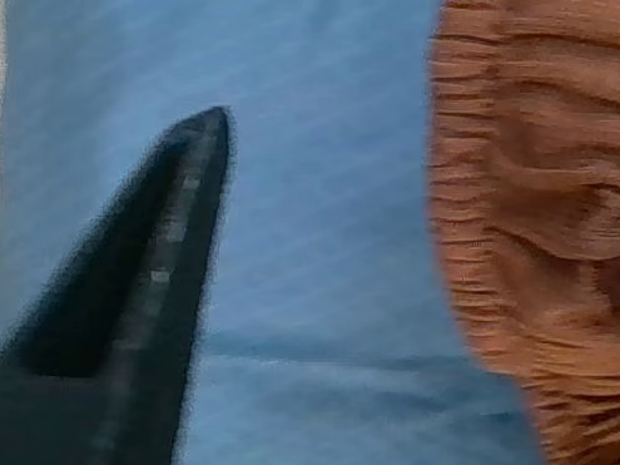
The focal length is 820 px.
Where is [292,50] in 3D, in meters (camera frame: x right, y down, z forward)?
(-0.005, -0.050, 0.222)

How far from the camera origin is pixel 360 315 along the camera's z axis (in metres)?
0.239

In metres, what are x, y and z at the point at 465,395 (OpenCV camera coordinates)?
(0.047, 0.048, 0.244)

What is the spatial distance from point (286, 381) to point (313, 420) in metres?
0.015

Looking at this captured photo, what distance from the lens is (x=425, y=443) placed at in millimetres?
249

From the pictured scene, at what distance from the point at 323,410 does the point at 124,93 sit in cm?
10.8

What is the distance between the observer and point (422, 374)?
0.243m

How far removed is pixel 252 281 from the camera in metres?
0.238

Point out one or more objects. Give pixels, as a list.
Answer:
- gathered elastic waistband (579, 206)

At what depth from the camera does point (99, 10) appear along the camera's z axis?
0.742ft

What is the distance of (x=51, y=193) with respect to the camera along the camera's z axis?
0.243 metres

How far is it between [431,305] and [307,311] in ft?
0.118

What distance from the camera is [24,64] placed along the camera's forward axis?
0.241 metres

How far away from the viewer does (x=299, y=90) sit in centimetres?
22.5

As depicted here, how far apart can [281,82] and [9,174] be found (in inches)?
3.53
